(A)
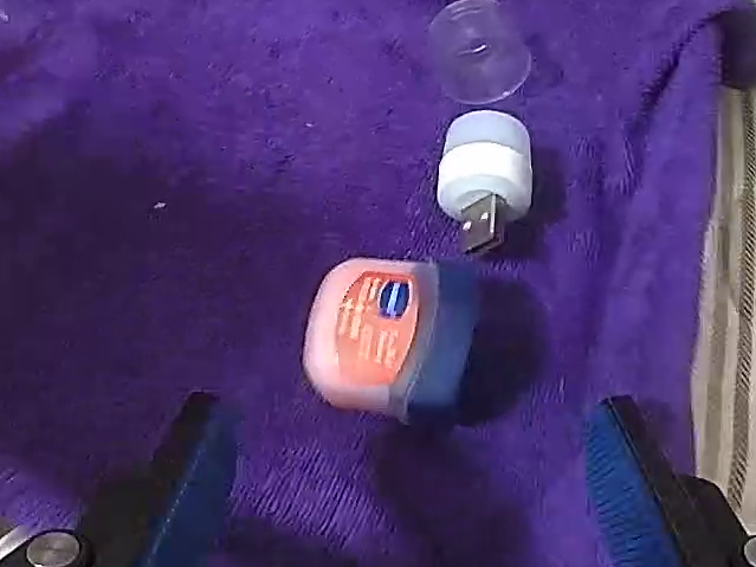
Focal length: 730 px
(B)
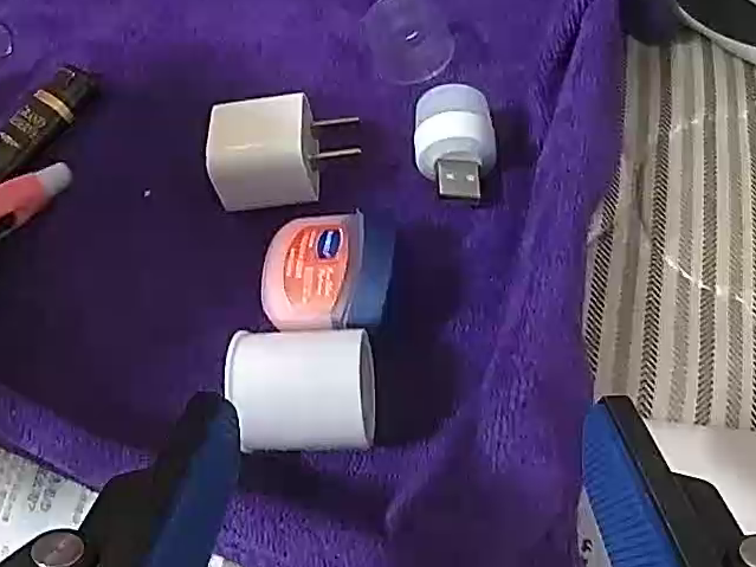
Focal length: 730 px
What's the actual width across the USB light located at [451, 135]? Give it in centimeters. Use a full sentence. A gripper closing on the USB light located at [451, 135] needs an opening of about 2.3 centimeters.
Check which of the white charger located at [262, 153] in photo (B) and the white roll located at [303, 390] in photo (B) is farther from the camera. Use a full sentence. Between the white charger located at [262, 153] in photo (B) and the white roll located at [303, 390] in photo (B), the more distant from the lens is the white charger.
